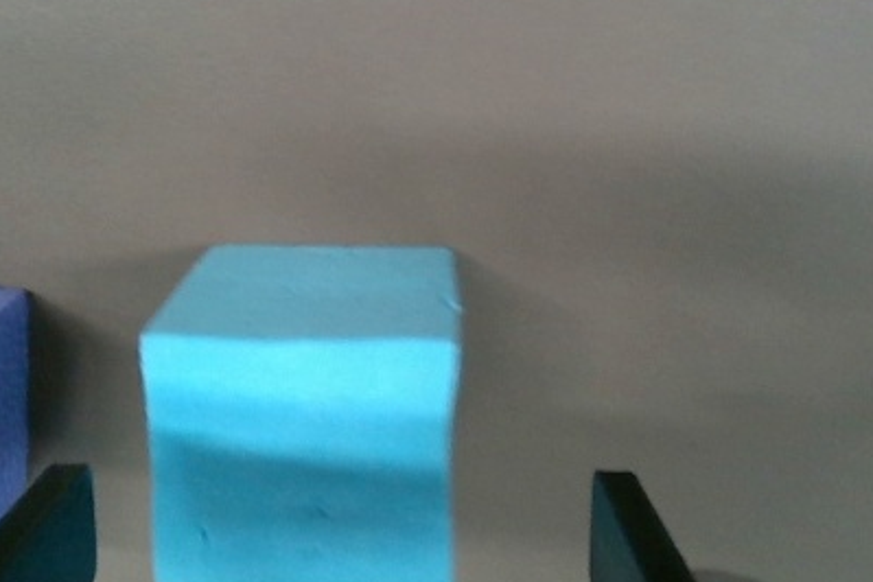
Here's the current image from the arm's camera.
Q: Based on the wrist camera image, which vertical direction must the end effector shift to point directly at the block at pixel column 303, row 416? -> Up.
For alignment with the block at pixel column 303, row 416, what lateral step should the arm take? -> Left by 0.9 centimeters.
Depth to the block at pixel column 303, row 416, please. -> 16.5 centimeters.
